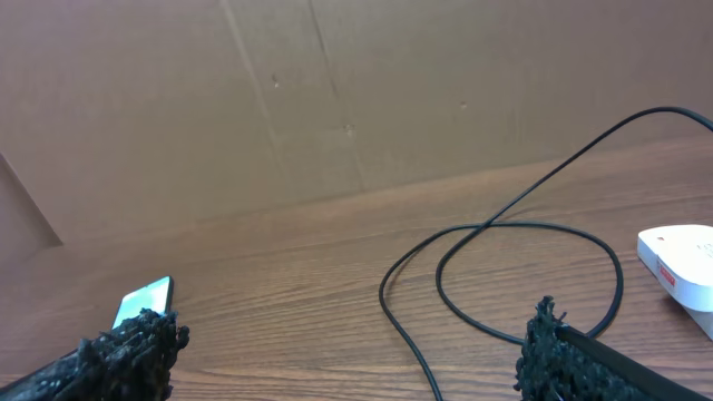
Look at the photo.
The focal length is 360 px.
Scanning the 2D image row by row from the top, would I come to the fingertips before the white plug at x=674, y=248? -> no
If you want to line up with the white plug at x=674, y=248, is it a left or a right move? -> right
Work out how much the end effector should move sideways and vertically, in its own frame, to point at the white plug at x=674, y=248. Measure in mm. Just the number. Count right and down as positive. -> 258, 86
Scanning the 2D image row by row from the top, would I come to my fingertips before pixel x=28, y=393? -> yes
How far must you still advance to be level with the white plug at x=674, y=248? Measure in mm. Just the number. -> 176
